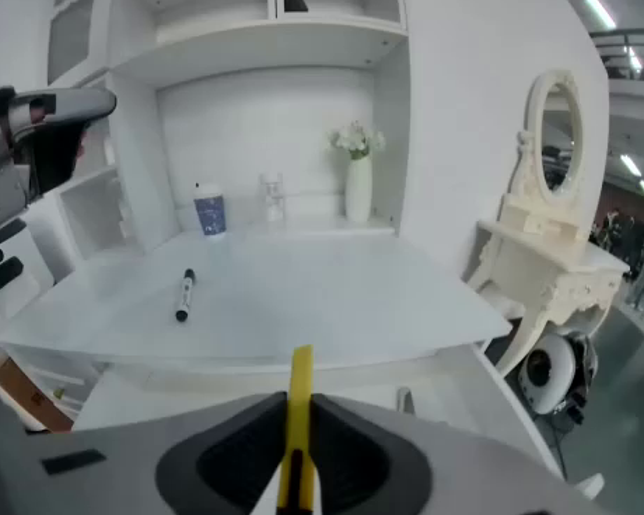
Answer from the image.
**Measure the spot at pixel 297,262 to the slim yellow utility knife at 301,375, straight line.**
0.305 metres

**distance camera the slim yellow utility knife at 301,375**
0.102 metres

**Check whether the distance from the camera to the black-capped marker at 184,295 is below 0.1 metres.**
no

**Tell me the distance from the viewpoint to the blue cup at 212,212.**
0.520 metres

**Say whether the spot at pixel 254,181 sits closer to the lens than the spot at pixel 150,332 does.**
no

